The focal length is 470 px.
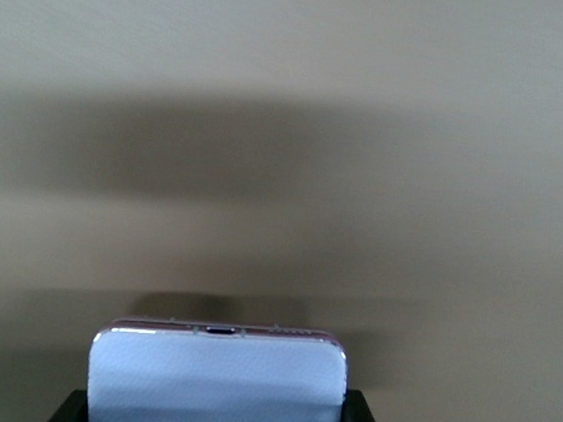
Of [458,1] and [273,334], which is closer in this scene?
[273,334]

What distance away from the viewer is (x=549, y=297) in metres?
0.194

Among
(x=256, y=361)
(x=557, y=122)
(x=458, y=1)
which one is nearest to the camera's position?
(x=256, y=361)

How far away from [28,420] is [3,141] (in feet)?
0.359

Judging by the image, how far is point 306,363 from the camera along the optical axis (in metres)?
0.134

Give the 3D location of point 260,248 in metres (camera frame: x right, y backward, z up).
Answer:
(-0.008, -0.171, -0.014)

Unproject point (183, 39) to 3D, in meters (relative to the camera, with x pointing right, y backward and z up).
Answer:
(-0.031, -0.144, 0.053)

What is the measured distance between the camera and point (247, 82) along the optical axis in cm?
15.3

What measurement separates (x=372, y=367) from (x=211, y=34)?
0.138 metres

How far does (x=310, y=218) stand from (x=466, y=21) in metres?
0.083

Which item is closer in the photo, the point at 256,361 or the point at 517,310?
the point at 256,361

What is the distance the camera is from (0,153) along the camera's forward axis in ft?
0.464

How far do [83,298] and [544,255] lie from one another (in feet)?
0.582

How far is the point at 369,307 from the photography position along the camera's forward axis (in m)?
0.183

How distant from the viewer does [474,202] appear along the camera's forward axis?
180mm

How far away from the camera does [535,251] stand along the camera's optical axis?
0.619 feet

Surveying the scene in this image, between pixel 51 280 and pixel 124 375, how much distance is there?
0.052 m

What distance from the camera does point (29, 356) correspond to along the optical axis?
6.46 inches

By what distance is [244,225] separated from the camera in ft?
0.549

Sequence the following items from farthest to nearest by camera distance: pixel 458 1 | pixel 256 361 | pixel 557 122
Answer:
1. pixel 557 122
2. pixel 458 1
3. pixel 256 361

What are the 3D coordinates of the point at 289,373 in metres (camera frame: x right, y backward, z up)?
(0.002, -0.133, -0.047)

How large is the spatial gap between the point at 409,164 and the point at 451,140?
17mm

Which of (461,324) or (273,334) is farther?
(461,324)
